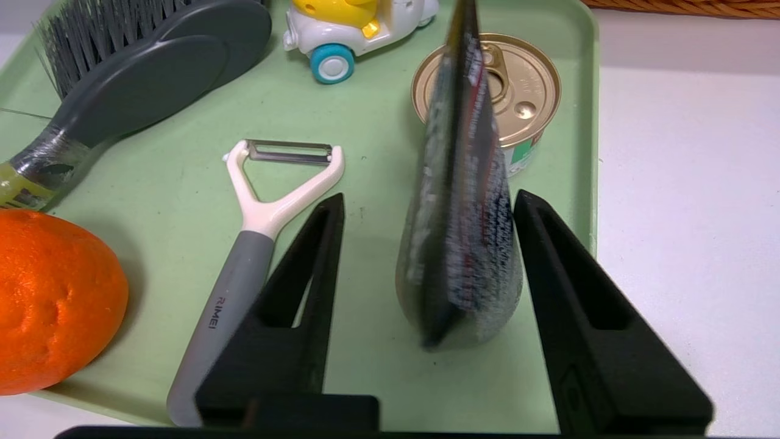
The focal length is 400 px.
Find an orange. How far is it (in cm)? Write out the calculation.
Pixel: (63, 281)
Edges: (64, 220), (64, 378)
Size in the image = 378 - 220 = 158 px
Physical size: about 6.5 cm
Distance = focal length * physical size / size in the image = 400 * 6.5 / 158 = 16.5 cm
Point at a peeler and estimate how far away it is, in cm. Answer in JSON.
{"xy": [266, 215], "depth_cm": 20.1}
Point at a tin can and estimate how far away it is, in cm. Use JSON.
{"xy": [524, 80], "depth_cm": 18.1}
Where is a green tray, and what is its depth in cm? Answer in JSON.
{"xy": [153, 202], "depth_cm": 22.4}
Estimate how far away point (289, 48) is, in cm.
23.2
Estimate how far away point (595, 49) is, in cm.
21.9
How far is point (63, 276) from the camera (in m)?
0.153
